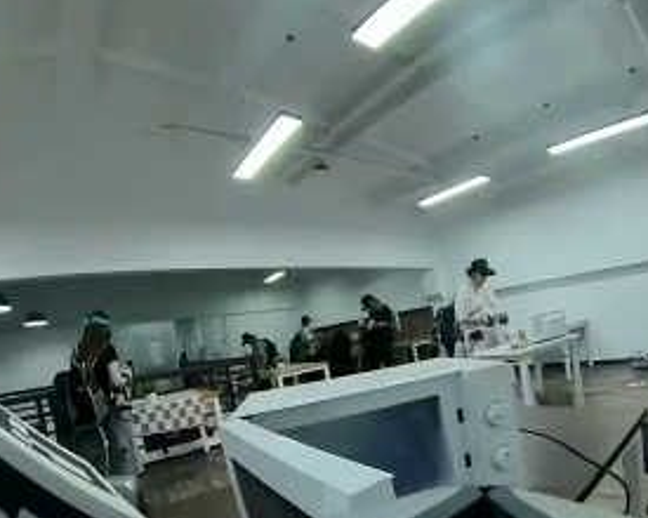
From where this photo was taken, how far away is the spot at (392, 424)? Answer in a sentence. In camera coordinates, the spot at (392, 424) has a depth of 54 cm.
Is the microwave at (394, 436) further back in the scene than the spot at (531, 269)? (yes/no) no
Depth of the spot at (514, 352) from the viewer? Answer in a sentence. The camera sees the spot at (514, 352) at a depth of 242 cm.
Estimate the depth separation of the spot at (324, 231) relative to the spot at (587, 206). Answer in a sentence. Depth-wise, the spot at (324, 231) exceeds the spot at (587, 206) by 162 cm.
